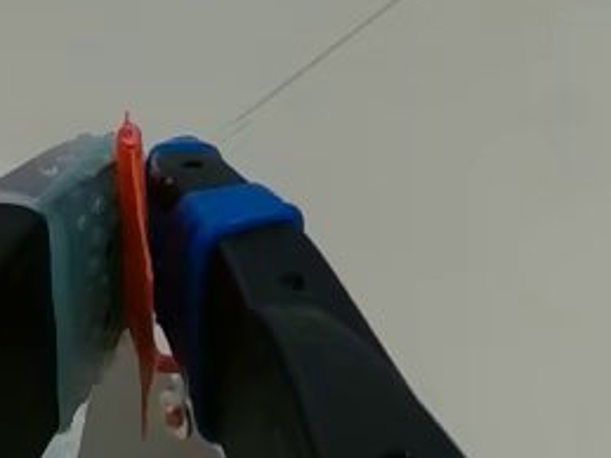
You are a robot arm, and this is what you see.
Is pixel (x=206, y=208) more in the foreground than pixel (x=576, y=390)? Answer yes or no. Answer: Yes
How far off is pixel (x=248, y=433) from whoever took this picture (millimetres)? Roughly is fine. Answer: About 91 mm
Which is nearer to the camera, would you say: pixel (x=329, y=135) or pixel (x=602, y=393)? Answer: Pixel (x=602, y=393)
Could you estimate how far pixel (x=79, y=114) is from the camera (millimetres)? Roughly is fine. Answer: About 410 mm
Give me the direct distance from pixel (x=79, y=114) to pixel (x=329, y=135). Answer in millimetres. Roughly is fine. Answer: About 114 mm
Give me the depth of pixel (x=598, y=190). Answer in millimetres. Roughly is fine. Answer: About 417 mm
